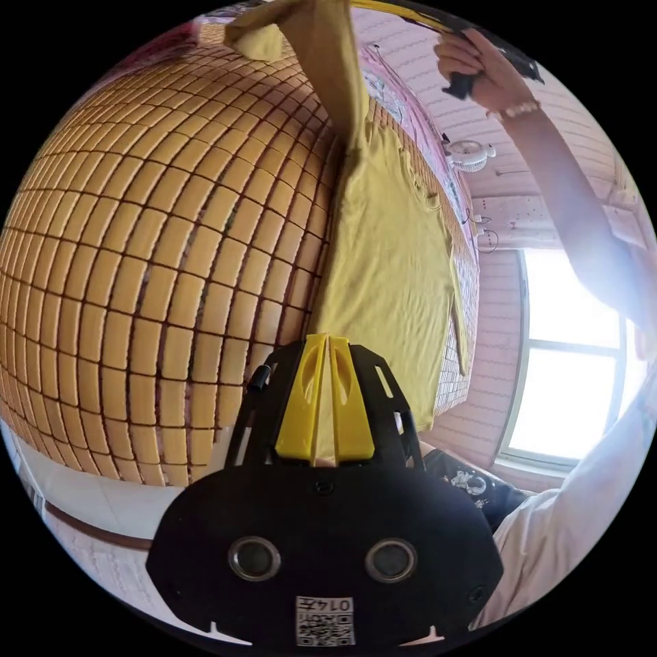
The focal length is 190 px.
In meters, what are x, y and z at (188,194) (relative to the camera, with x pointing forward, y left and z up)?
(0.120, 0.134, 0.132)

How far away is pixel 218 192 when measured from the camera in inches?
5.46

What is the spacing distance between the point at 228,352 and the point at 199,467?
13.3cm

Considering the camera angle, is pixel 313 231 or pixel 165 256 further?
pixel 313 231

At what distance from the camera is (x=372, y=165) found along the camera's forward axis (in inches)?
10.89

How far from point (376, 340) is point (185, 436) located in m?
0.29

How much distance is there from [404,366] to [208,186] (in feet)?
1.40

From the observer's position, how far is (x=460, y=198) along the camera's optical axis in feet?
2.92

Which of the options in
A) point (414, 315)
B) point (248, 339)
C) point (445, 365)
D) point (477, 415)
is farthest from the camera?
point (477, 415)

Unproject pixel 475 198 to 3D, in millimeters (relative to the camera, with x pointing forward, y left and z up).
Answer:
(1518, -1674, 1610)

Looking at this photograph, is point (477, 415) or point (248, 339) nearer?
point (248, 339)

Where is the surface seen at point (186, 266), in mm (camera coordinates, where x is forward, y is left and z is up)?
(135, 128, 61)

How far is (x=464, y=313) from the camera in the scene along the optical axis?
849mm

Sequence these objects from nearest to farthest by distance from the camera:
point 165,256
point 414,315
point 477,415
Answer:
point 165,256 → point 414,315 → point 477,415

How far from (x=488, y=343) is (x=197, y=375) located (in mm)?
2233

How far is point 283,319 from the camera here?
21.1 cm

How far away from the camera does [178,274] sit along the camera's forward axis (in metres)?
0.13

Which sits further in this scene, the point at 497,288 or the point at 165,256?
the point at 497,288

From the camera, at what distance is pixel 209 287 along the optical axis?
0.15 m

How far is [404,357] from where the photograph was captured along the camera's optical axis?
381 mm

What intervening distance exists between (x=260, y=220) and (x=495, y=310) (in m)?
2.26

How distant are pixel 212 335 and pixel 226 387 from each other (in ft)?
0.17

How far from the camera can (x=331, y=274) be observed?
23.3 cm
